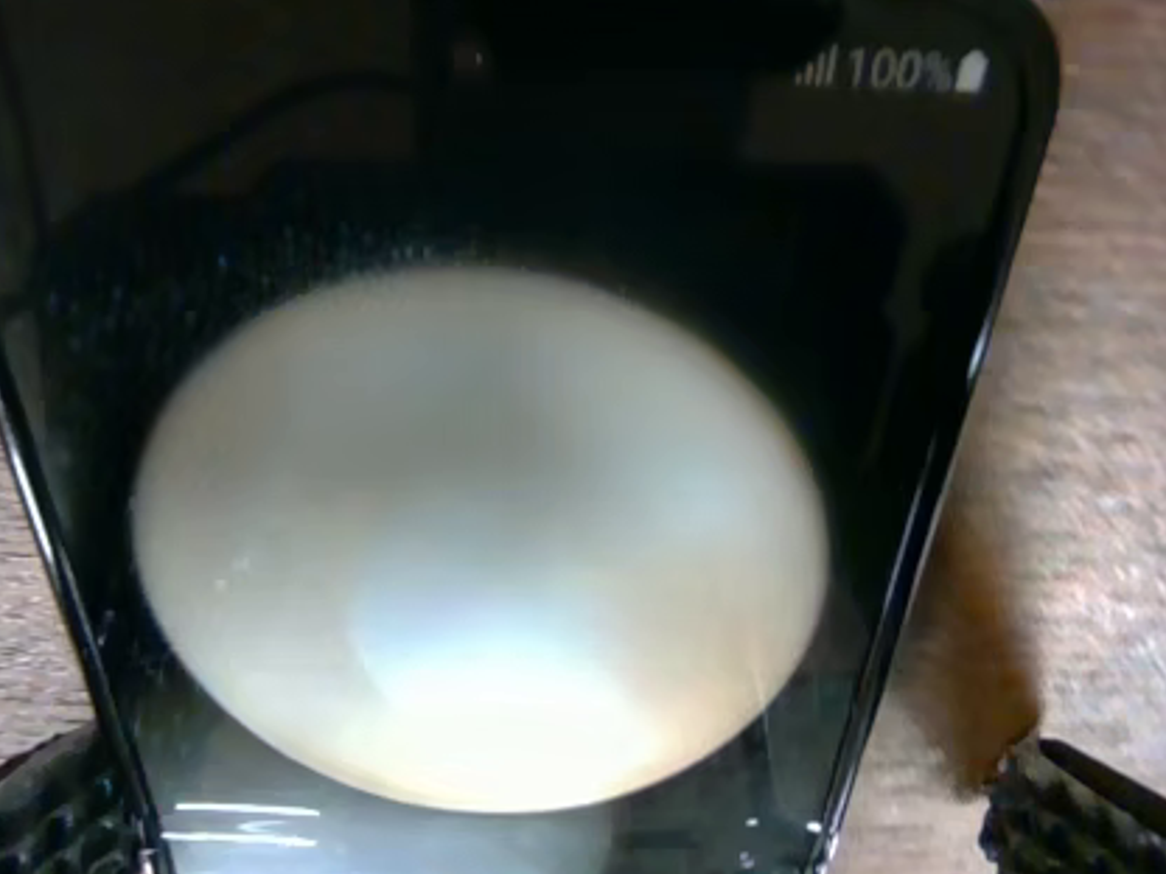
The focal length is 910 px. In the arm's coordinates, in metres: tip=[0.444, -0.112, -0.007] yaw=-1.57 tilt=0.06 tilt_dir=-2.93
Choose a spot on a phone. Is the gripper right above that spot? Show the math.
Phone: at (721, 135)
Spot straight below the gripper: (580, 779)
Error right in the image ≈ 0.009 m
Error up in the image ≈ 0.066 m
Image right, in the arm's axes = (cos(yaw), sin(yaw)) = (cos(-1.57), sin(-1.57)) = (0.001, -1.000)
Image up, in the arm's axes = (-sin(yaw), cos(yaw)) = (1.000, 0.001)
Move = error right · image right + error up · image up = 0.009 · (0.001, -1.000) + 0.066 · (1.000, 0.001) = (0.066, -0.009) m
New position = tip + move = (0.444, -0.112) + (0.066, -0.009) = (0.510, -0.121) m
Distance to move = √(0.066² + (-0.009)²) = 0.067 m
Lined up (within 0.02 m)? 0.067 ≥ 0.02, so no
